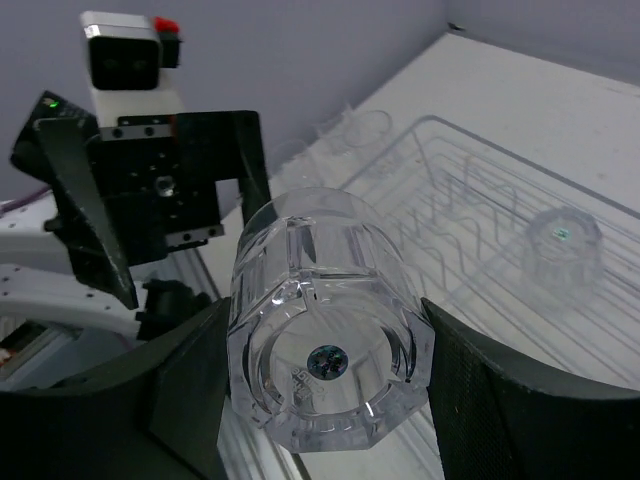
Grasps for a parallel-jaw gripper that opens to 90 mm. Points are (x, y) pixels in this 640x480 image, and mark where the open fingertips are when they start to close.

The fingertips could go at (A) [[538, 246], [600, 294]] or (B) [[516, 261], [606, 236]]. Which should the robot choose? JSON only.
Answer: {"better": "B", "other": "finger_hits_object"}

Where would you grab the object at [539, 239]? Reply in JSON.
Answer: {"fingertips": [[516, 248], [613, 252]]}

